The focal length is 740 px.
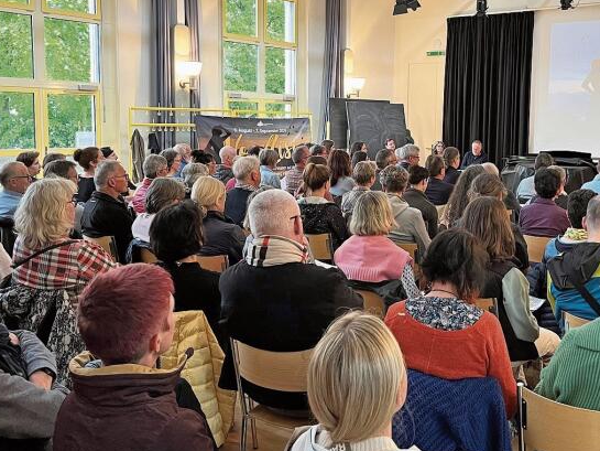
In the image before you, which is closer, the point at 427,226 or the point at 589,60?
the point at 427,226

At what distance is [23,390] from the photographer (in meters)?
2.01

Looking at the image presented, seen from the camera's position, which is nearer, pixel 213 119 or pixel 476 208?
pixel 476 208

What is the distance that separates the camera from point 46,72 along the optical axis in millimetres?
10474

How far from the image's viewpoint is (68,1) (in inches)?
420

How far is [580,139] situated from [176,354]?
1207 centimetres

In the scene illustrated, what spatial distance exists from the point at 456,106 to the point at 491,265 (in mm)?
12208

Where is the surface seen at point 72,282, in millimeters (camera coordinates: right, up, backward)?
(-943, -238, -3076)

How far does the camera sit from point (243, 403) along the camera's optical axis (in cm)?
315

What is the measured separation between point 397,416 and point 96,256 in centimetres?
158

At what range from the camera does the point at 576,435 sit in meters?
2.17

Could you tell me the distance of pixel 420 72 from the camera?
15.8 metres

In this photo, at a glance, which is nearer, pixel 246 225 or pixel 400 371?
pixel 400 371

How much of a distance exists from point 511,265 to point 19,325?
2.17 metres

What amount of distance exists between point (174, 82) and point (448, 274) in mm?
9565

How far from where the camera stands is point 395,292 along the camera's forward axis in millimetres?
3878

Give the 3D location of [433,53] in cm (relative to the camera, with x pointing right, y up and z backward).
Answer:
(283, 364, -1557)

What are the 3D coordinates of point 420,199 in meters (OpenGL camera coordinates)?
(0.95, 0.21, -5.82)

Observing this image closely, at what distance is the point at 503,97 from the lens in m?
14.4

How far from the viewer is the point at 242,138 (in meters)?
11.6

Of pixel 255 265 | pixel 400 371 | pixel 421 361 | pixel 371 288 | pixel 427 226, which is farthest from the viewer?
pixel 427 226

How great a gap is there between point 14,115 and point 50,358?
8.58m

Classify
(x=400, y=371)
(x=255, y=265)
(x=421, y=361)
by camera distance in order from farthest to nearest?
(x=255, y=265)
(x=421, y=361)
(x=400, y=371)
